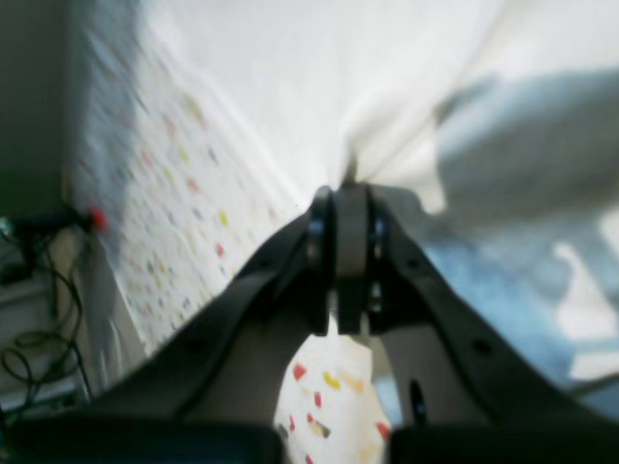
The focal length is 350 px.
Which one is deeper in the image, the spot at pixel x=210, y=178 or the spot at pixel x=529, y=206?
spot at pixel x=210, y=178
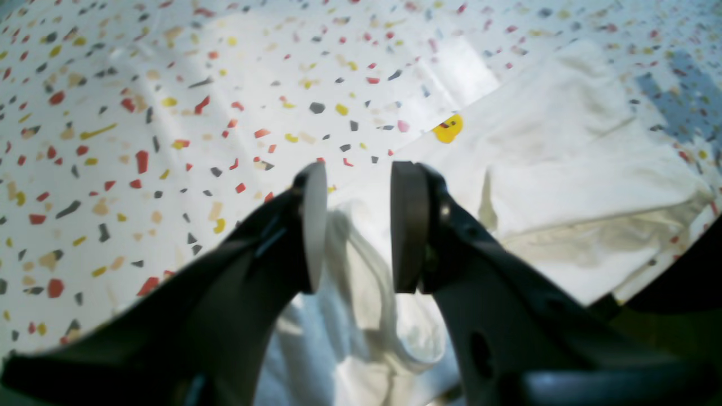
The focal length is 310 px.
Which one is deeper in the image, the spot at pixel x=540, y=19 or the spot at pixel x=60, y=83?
spot at pixel x=540, y=19
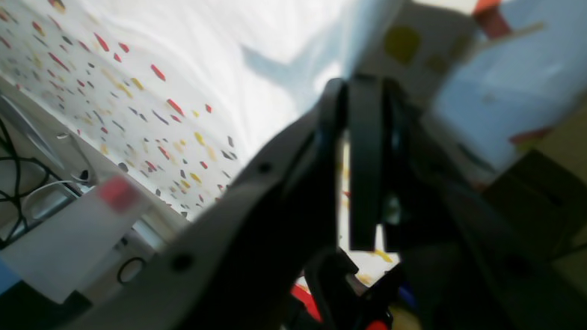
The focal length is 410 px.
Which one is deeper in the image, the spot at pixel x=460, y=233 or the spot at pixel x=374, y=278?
spot at pixel x=374, y=278
